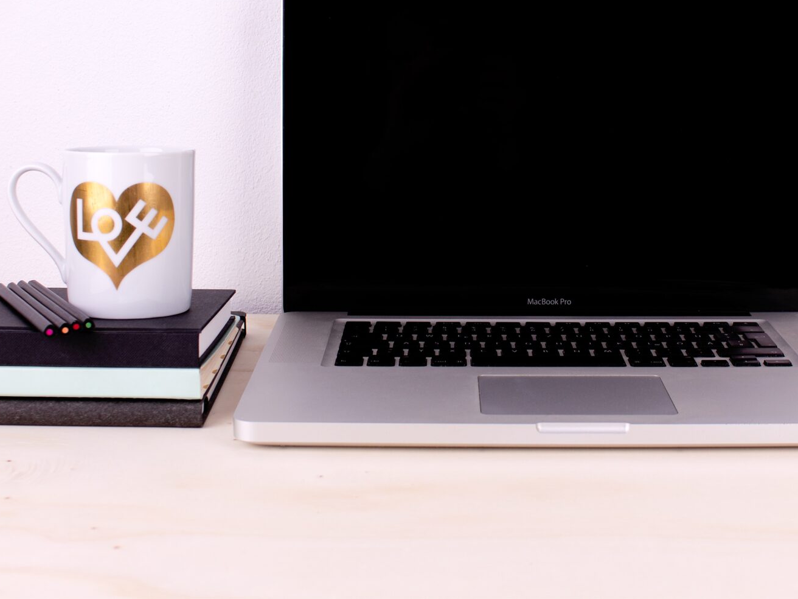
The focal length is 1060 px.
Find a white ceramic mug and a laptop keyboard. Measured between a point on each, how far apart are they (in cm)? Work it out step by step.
White ceramic mug: at (123, 229), depth ≈ 58.4 cm
Laptop keyboard: at (555, 346), depth ≈ 62.9 cm
Offset in the image plane ≈ 25.1 cm
Depth offset = 62.9 − 58.4 = 4.5 cm
Straight-line distance = √(offset in the image plane² + depth offset²) = √(25.1² + 4.5²) = 25.5 cm
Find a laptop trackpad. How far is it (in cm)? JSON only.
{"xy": [575, 396], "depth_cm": 55.5}
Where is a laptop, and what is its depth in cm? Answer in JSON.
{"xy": [553, 210], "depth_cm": 69.3}
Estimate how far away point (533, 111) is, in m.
0.691
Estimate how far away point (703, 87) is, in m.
0.692
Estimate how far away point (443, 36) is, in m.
0.688
